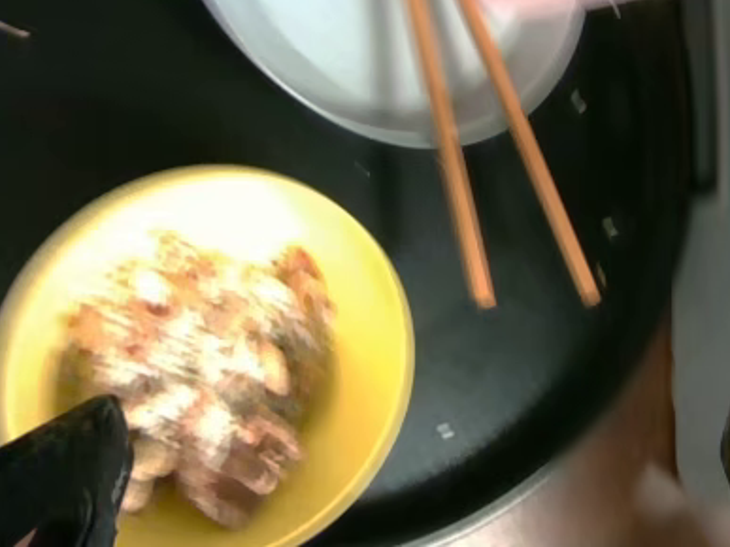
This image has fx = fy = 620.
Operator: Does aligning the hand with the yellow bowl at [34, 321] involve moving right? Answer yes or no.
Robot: No
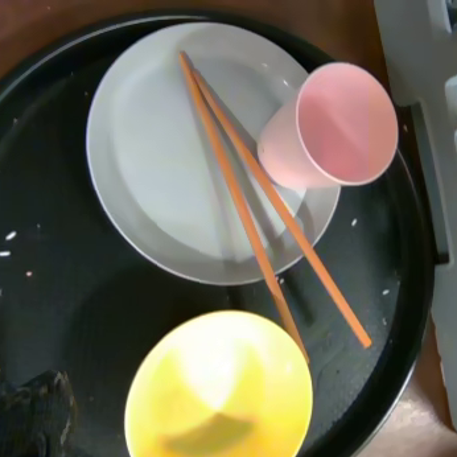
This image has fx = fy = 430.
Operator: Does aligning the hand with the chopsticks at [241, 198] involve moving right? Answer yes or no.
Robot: No
